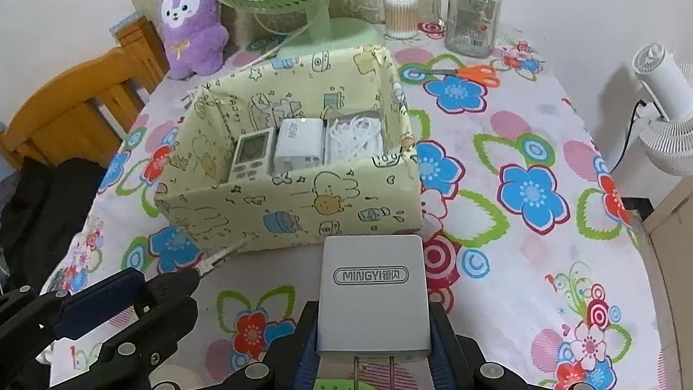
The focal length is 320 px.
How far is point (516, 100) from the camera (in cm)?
36.4
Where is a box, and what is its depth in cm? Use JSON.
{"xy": [363, 196], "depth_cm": 21.3}
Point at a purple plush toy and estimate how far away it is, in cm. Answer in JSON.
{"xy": [195, 39], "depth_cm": 39.5}
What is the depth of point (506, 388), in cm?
6.8
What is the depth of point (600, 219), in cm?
27.1
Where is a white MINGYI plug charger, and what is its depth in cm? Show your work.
Location: (374, 311)
Endpoints: (318, 317), (429, 317)
Span in pixels = 429 - 318 = 111 px
Real span ≈ 3.8 cm
Depth = focal length · real span / span in pixels = 320 · 3.8 / 111 = 11.0 cm
